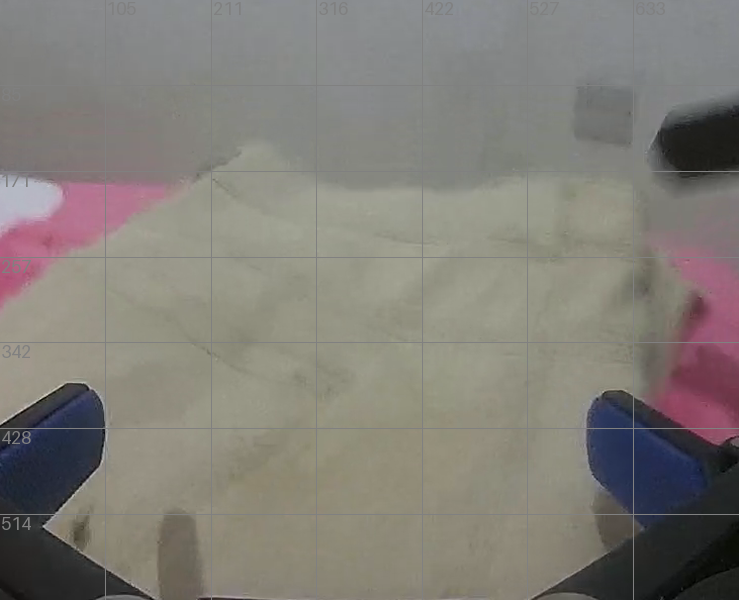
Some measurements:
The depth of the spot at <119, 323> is 24.1 centimetres.
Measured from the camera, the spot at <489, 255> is 24.9 centimetres away.
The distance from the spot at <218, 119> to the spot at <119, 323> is 105.4 centimetres.
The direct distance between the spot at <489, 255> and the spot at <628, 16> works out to 80.2 centimetres.
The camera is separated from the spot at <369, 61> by 107.7 centimetres.
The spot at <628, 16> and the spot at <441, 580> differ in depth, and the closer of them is the spot at <441, 580>.
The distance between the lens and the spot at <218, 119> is 123.3 centimetres.
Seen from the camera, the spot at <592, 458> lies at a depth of 14.0 centimetres.
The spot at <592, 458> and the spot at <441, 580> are 4.7 centimetres apart.
